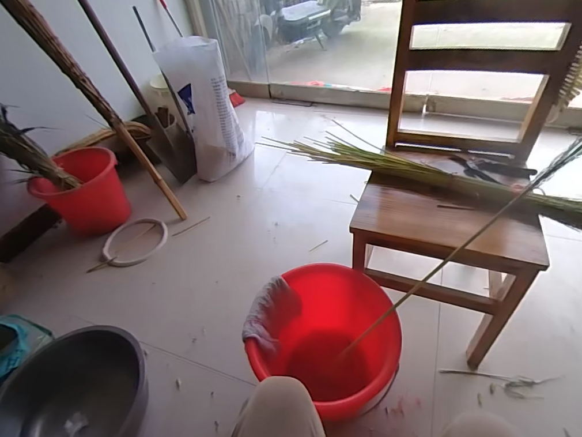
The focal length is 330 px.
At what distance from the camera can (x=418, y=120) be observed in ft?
6.716

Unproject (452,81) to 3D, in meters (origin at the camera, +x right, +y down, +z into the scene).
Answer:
(1.044, -0.888, 2.100)

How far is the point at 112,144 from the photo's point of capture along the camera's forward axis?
181.0cm

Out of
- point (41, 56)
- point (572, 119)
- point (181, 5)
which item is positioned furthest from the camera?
point (181, 5)

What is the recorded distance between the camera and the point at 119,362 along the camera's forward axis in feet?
3.554

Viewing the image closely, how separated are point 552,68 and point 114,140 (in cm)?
188.6

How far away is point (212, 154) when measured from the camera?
5.267ft

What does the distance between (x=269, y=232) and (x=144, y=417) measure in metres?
0.739

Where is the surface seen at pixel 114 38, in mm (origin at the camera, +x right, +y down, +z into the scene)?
(-819, -832, 1507)

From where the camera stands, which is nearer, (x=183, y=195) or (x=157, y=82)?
(x=183, y=195)

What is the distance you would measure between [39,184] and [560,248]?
2049mm

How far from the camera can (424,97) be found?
1936mm

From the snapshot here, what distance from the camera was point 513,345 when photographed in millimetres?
906

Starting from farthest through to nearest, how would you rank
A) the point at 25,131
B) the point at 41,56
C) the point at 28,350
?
the point at 41,56
the point at 25,131
the point at 28,350

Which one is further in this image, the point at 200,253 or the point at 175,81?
the point at 175,81

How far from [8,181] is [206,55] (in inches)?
41.72

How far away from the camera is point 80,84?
3.927ft

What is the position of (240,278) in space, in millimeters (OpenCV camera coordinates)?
(-185, 221, 1195)

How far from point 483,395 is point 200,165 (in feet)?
4.826

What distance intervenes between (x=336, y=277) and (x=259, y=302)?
0.204m

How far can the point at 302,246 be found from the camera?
52.86 inches

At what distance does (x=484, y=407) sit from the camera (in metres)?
0.829

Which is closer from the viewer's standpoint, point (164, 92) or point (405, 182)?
point (405, 182)
